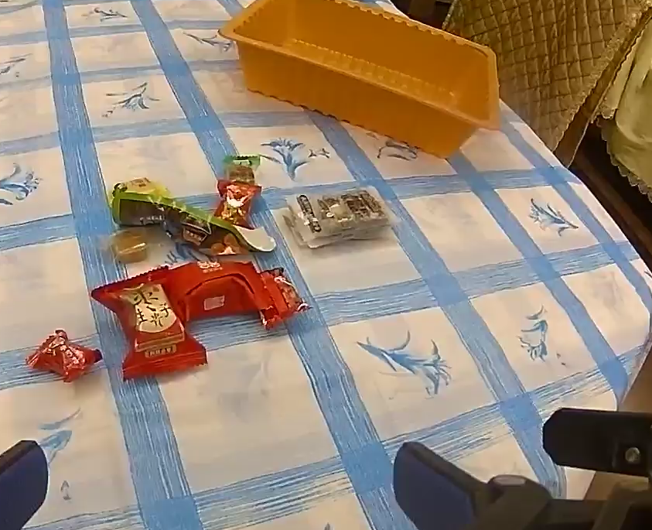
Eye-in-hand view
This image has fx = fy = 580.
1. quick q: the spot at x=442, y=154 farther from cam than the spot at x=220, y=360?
Yes
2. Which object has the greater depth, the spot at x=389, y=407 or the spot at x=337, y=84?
The spot at x=337, y=84
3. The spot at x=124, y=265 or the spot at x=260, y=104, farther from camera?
The spot at x=260, y=104
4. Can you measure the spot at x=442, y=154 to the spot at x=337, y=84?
~122 millimeters
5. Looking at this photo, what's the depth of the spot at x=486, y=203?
~529 millimeters
